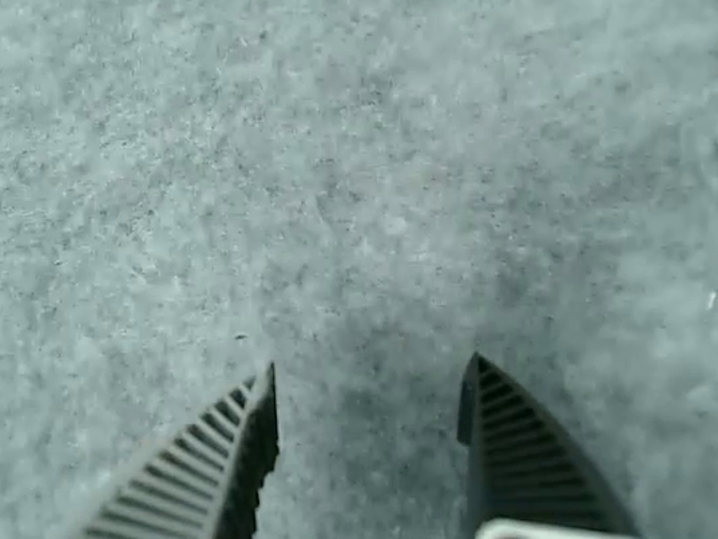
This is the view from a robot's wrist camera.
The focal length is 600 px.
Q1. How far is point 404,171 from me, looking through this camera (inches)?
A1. 7.6

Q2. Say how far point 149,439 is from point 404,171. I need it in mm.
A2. 112

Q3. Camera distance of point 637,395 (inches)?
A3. 6.1

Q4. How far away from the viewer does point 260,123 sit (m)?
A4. 0.210

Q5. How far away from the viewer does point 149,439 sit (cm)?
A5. 17.3

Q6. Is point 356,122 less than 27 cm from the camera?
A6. yes

